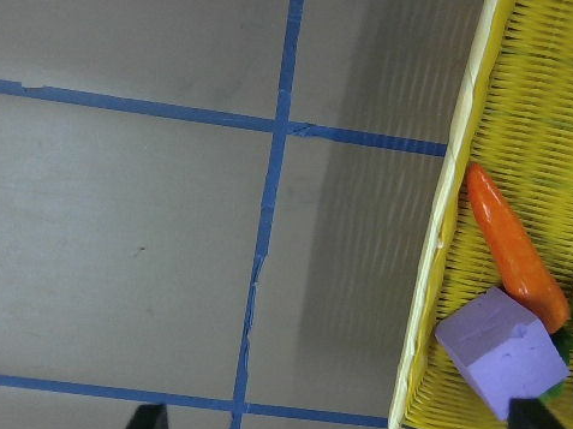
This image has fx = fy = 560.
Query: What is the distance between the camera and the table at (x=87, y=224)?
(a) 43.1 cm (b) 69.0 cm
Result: a
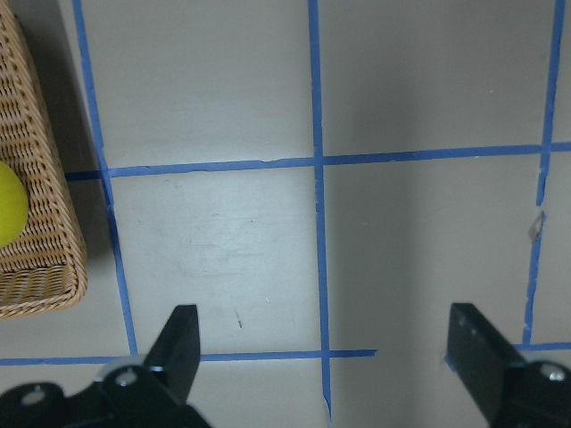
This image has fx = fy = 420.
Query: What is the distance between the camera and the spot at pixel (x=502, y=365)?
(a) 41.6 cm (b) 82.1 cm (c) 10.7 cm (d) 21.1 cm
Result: c
